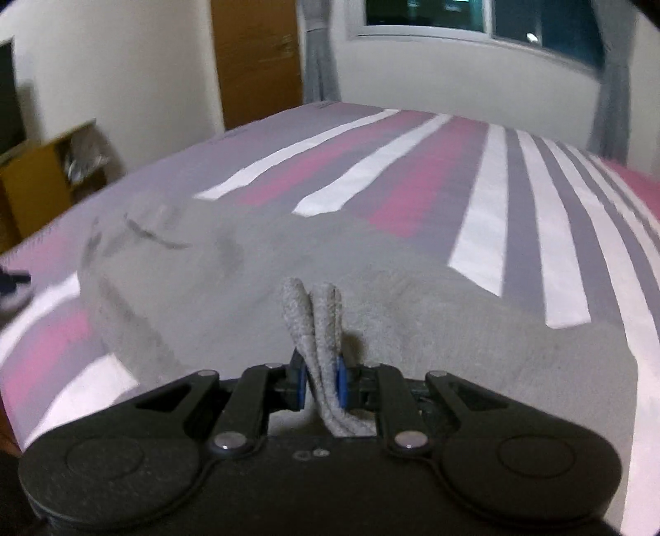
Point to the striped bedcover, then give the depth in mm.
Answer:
(479, 231), 314 mm

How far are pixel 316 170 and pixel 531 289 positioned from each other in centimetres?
37.9

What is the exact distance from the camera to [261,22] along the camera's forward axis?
1555 millimetres

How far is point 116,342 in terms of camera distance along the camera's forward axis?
216 mm

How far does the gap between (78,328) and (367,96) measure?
1992 millimetres

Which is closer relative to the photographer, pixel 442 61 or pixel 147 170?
pixel 147 170

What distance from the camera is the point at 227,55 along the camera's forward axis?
1811mm

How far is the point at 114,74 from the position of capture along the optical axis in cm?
127.4

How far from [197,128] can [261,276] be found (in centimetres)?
242.8

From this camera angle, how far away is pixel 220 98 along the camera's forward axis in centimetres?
207.9

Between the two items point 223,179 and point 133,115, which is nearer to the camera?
point 223,179

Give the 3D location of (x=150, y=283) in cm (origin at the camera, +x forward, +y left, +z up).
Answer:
(27.1, 17.5, -0.3)

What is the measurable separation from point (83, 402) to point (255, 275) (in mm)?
189

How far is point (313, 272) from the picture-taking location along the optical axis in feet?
0.858

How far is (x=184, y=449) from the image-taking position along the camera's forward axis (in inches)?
1.94

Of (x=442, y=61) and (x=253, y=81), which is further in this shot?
(x=253, y=81)

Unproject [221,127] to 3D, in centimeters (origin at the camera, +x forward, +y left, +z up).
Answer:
(224.5, 87.4, 129.0)

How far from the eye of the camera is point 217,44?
1767 mm

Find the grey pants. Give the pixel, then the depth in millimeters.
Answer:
(289,268), 270 millimeters
